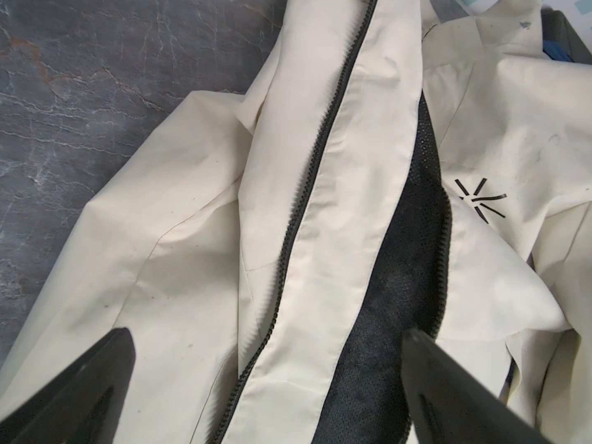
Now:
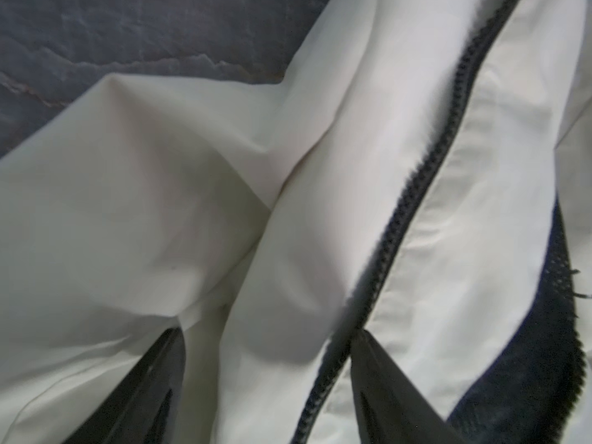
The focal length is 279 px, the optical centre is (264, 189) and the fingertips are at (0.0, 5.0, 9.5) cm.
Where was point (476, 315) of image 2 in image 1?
[372, 184]
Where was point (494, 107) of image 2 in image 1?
[361, 81]
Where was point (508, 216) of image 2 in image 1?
[378, 130]
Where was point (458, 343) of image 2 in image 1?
[371, 204]
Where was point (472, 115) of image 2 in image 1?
[350, 86]
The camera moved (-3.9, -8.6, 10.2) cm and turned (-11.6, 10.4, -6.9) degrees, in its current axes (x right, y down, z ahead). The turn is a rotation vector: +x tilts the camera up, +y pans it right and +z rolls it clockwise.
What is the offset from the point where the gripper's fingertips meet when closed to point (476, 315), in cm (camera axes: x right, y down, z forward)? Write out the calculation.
Same point in image 1: (372, 184)
Lens distortion: small
Corrected for the turn = (372, 184) rotated by (11.6, -10.4, 6.9) degrees = (322, 138)
Parallax in y = 138 - 315 = -177 px
Pixels from centre = 138 - 189 = -51 px
Depth = (focal length * move down - pixels from centre * move ahead) / parallax = (279 * (-8.6) - (-51) * 10.2) / (-177) = (-2399.4 - (-520.2)) / (-177) = -1879.2 / (-177) = 10.6 cm
Right of the camera ~ 8.1 cm
Down from the camera ~ 4.5 cm
From the fingertips = (right, down, depth) - fingertips = (8.1, 4.5, 10.6) - (0.0, 5.0, 9.5) = (8.1, -0.5, 1.1) cm
If I closed now, would that point be between the fingertips? no
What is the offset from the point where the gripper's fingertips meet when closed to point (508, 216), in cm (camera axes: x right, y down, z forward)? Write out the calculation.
Same point in image 1: (378, 130)
Lens distortion: small
Corrected for the turn = (378, 130) rotated by (11.6, -10.4, 6.9) degrees = (337, 85)
Parallax in x = 337 - 508 = -171 px
Pixels from centre = 337 - 264 = 73 px
Depth = (focal length * move right - pixels from centre * move ahead) / parallax = (279 * (-3.9) - 73 * 10.2) / (-171) = (-1088.1 - 744.6) / (-171) = -1832.7 / (-171) = 10.7 cm
Right of the camera = (x - centre x) * depth / focal length = (508 - 264) * 10.7 / 279 = 9.4 cm
Down from the camera = (y - centre y) * depth / focal length = (216 - 189) * 10.7 / 279 = 1.0 cm
From the fingertips = (right, down, depth) - fingertips = (9.4, 1.0, 10.7) - (0.0, 5.0, 9.5) = (9.4, -4.0, 1.2) cm
If I closed now, would that point be between the fingertips? no
